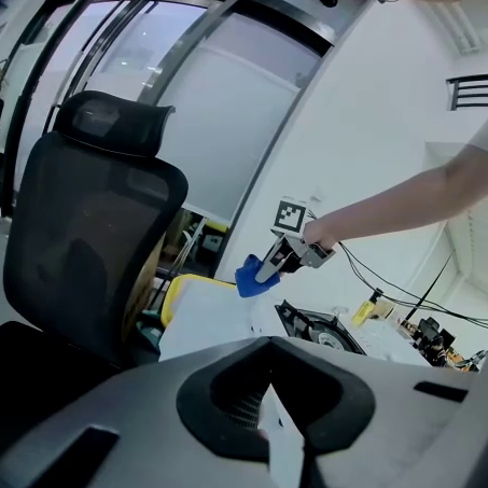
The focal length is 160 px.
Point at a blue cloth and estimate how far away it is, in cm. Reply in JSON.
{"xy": [245, 276], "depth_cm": 36.7}
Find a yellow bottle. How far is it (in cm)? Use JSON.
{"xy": [364, 310], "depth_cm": 53.5}
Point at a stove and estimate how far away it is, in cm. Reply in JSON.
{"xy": [317, 328], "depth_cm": 34.2}
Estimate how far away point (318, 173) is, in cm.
94.3
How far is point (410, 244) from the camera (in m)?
1.488
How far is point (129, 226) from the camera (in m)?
0.278
